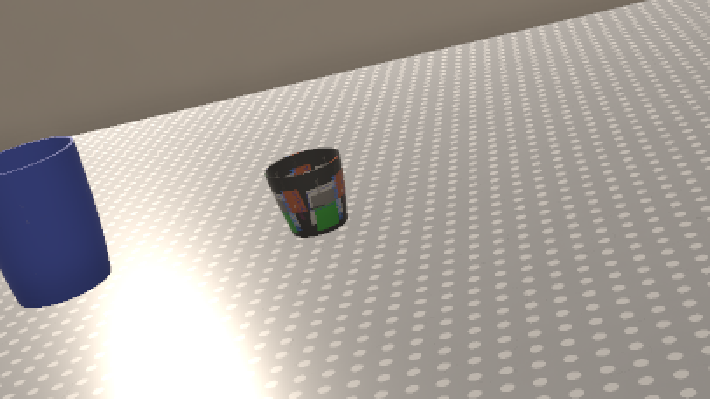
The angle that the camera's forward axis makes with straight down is 71 degrees.
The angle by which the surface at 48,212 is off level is 89 degrees.
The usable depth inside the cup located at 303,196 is 2.2 inches.
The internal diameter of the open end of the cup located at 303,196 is 2.5 inches.
